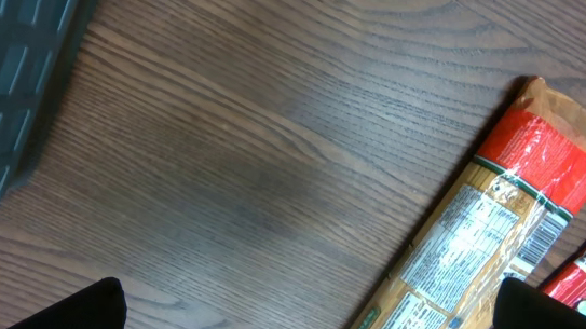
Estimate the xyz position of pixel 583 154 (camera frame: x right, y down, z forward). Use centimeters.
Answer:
(19.0, -0.6, 22.1)

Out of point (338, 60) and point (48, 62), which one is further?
point (338, 60)

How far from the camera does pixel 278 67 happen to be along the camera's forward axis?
0.242 metres

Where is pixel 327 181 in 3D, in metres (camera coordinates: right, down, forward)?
(0.025, 0.013, 0.255)

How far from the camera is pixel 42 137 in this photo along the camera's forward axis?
244 mm

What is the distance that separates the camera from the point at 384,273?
26.7 cm

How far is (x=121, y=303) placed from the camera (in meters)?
0.096

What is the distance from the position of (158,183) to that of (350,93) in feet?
0.498

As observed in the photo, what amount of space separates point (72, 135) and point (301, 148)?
0.161 m

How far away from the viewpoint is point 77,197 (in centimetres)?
25.8

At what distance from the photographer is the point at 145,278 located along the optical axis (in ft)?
0.883

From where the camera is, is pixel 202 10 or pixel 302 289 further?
pixel 302 289

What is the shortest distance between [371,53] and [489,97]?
9.0 cm

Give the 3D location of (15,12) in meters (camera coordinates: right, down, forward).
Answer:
(-0.124, -0.068, 0.162)

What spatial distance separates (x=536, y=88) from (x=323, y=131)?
0.143m

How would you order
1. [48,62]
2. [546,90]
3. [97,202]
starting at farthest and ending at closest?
[97,202] > [546,90] > [48,62]

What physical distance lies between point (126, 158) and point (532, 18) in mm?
299

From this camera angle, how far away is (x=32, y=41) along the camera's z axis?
181 millimetres

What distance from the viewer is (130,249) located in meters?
0.265

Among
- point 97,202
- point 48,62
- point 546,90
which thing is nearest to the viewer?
point 48,62

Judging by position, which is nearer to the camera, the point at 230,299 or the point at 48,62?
the point at 48,62

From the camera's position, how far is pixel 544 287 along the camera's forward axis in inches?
10.50

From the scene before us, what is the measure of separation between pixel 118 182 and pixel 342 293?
0.616ft
